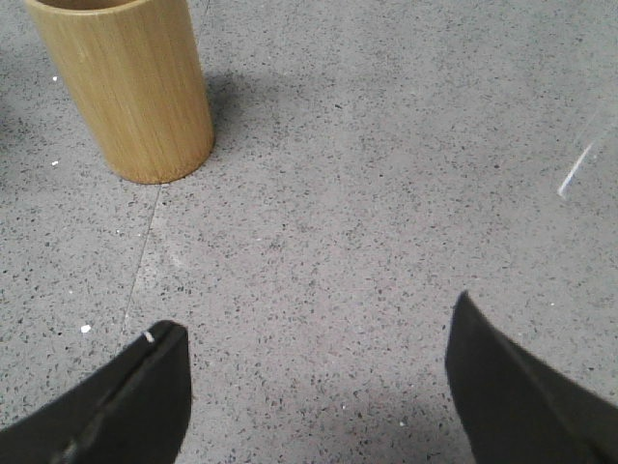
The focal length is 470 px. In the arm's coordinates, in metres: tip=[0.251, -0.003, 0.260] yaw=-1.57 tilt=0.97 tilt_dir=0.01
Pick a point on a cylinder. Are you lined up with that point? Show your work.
Cylinder: at (126, 58)
Going straight down, the gripper lands at: (324, 456)
Error right in the image ≈ -0.097 m
Error up in the image ≈ 0.170 m
Image right, in the arm's axes = (cos(yaw), sin(yaw)) = (cos(-1.57), sin(-1.57)) = (0.001, -1.000)
Image up, in the arm's axes = (-sin(yaw), cos(yaw)) = (1.000, 0.001)
Move = error right * image right + error up * image up = -0.097 * (0.001, -1.000) + 0.170 * (1.000, 0.001) = (0.170, 0.097) m
Target = tip + move = (0.251, -0.003) + (0.170, 0.097) = (0.421, 0.094) m
Distance to move = sqrt(0.170^2 + 0.097^2) = 0.196 m
Lined up (within 0.02 m)? 0.196 >= 0.02, so no
